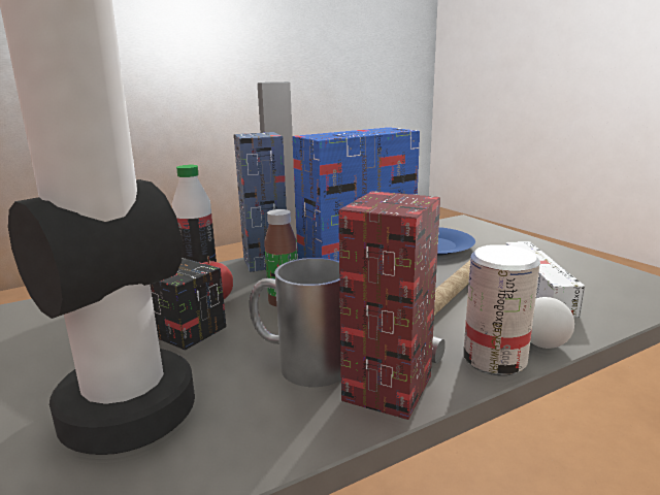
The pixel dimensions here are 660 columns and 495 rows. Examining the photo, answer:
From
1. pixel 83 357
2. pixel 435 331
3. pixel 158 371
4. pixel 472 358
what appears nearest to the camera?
pixel 83 357

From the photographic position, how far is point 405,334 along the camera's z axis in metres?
0.423

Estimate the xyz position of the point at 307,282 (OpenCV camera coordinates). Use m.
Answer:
(-0.024, 0.037, 0.540)

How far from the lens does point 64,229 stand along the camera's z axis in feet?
1.174

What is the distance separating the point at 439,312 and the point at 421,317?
217mm

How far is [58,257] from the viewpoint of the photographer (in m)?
0.350

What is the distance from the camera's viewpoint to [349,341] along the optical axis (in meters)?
0.451

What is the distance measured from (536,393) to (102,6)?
51.8 centimetres

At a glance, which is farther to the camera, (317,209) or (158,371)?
(317,209)

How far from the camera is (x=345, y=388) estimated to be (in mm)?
469

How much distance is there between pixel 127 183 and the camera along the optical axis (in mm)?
390

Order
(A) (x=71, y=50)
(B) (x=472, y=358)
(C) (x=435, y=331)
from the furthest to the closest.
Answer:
1. (C) (x=435, y=331)
2. (B) (x=472, y=358)
3. (A) (x=71, y=50)

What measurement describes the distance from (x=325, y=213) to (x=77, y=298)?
33.0 centimetres

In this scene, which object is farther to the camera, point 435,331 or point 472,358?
point 435,331

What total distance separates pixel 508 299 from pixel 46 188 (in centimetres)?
40.8

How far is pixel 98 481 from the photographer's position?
0.389 meters

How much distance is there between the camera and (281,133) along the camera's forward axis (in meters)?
2.149

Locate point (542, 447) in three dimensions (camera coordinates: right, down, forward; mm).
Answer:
(618, 579, 1446)

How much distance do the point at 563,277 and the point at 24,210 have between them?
0.594 metres

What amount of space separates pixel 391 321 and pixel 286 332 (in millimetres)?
119

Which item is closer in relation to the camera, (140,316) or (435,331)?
(140,316)

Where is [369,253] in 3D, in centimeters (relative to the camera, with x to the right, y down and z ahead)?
(3.3, 0.5, 41.4)

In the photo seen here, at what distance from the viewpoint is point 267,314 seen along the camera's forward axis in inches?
25.82
